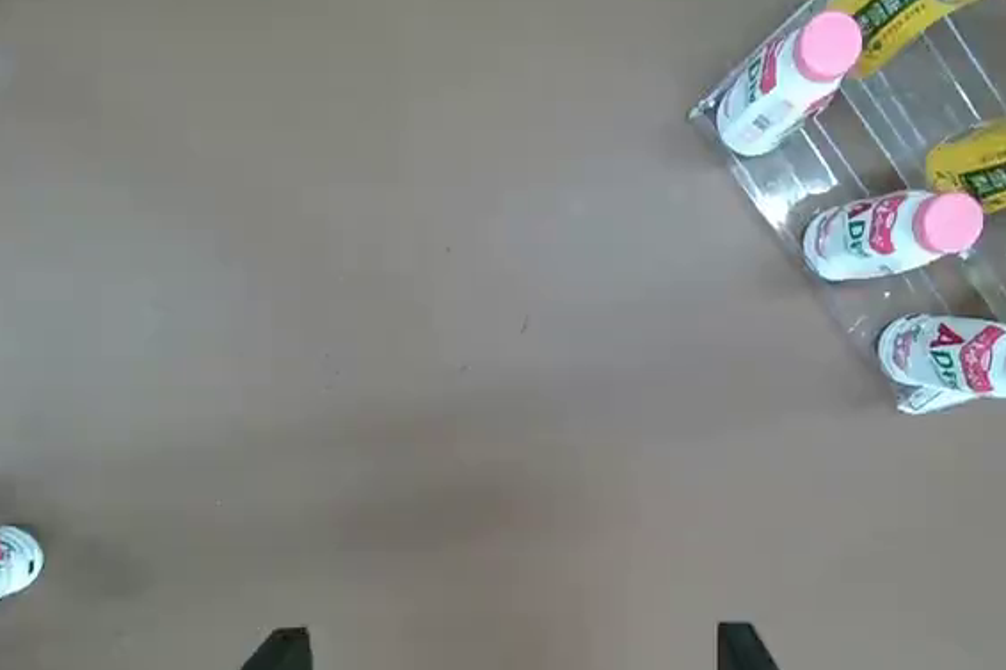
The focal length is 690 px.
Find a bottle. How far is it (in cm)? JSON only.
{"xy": [791, 79], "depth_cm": 45.5}
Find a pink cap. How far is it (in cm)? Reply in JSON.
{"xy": [830, 43], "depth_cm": 43.0}
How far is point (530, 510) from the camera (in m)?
0.67
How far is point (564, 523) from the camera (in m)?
0.67
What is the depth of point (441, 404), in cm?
65.8
